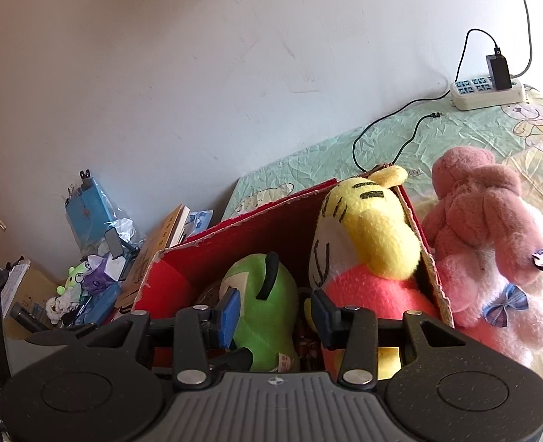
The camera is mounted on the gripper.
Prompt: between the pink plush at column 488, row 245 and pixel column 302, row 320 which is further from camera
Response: Pixel column 302, row 320.

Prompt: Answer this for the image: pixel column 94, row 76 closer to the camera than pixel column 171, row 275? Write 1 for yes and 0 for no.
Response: 0

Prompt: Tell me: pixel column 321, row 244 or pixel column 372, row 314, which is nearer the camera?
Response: Pixel column 372, row 314.

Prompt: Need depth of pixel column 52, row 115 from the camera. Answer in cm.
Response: 64.6 centimetres.

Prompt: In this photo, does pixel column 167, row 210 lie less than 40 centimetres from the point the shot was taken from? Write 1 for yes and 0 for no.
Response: 0

